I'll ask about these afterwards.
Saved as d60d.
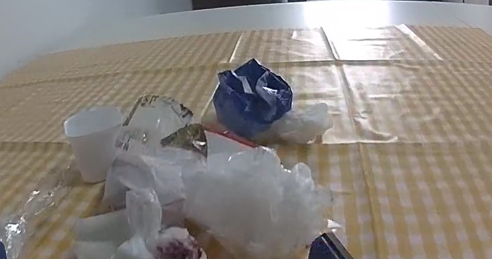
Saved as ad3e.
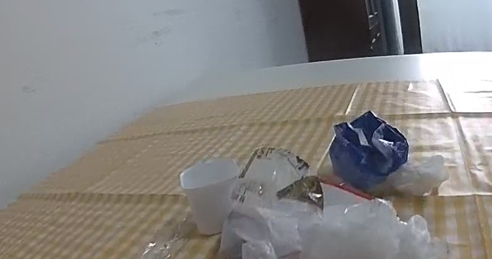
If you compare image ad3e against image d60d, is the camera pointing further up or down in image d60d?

down

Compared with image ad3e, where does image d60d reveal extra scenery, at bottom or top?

bottom

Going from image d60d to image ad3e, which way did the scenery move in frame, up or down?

down

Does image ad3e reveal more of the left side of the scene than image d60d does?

yes

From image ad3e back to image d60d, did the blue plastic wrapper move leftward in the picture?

yes

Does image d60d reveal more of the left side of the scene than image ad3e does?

no

